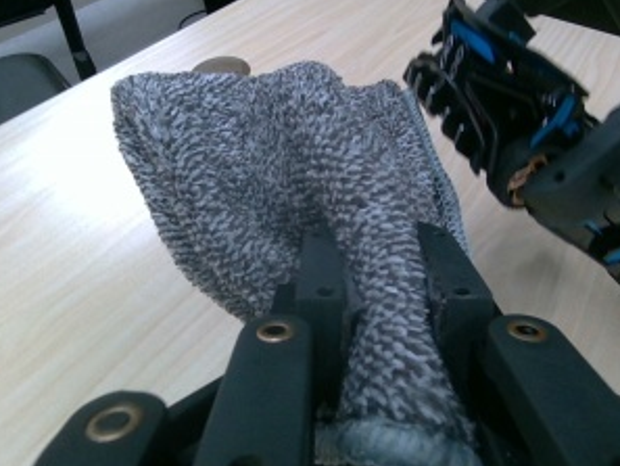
In the real scene, the surface at column 65, row 258 and the surface at column 44, row 318 are separated by 3.9 cm, point to point.
From the lens, the surface at column 278, row 245 is about 10.2 cm away.
In this image, the depth of the surface at column 575, row 276 is roughly 23.9 cm.
